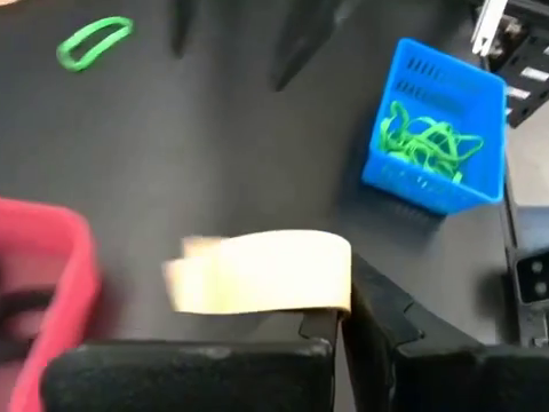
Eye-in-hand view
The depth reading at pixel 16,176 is eleven inches.
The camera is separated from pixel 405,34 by eighteen inches.
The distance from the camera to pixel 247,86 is fourteen inches.
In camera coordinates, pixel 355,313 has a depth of three inches.
